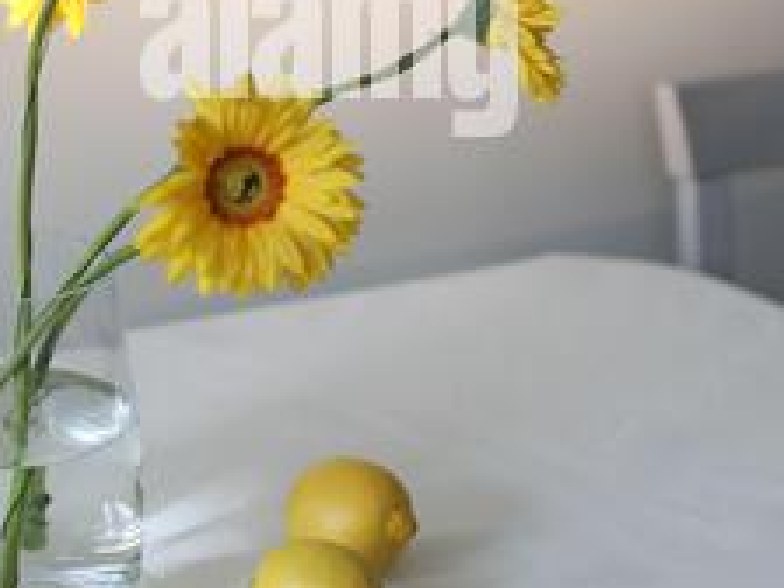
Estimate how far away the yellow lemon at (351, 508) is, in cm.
117.5
